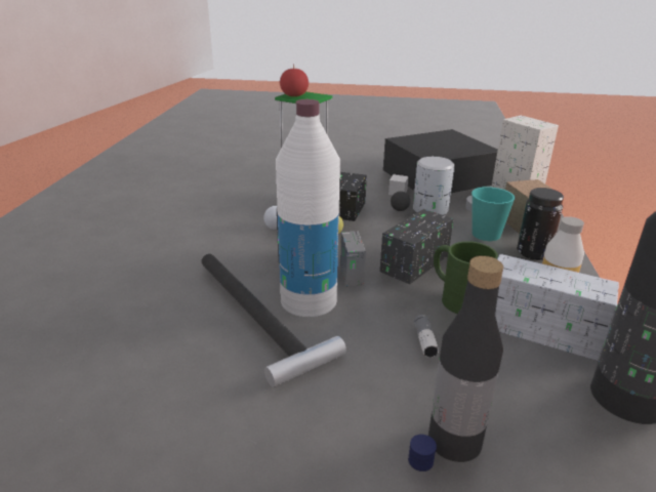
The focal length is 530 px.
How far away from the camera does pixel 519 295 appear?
2.404 ft

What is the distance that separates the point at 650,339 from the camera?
57.4 cm

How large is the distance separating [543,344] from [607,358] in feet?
0.396

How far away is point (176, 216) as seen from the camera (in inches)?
43.14

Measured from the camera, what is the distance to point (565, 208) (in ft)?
8.873

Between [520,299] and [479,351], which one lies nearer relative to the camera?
[479,351]

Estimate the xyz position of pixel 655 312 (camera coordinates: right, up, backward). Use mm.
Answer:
(346, -70, -560)

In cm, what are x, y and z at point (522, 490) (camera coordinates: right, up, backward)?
(19.9, -25.1, -54.4)

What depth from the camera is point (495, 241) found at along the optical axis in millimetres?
1018

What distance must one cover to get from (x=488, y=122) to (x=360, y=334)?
1216mm

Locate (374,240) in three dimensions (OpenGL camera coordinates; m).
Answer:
(0.089, 0.011, -1.016)

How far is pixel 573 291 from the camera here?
70.1 cm

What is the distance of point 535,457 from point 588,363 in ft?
0.651

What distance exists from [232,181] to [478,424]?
88.1 cm

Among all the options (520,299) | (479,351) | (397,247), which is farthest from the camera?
(397,247)

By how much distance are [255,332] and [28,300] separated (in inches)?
14.59

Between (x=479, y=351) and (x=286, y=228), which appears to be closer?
(x=479, y=351)

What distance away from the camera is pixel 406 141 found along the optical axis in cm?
128.1

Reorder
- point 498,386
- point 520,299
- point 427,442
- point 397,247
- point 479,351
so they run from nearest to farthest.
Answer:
point 479,351 < point 427,442 < point 498,386 < point 520,299 < point 397,247

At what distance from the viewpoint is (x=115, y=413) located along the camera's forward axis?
2.060 ft

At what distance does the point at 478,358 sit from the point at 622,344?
0.215 metres

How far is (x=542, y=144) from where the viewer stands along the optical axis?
42.37 inches
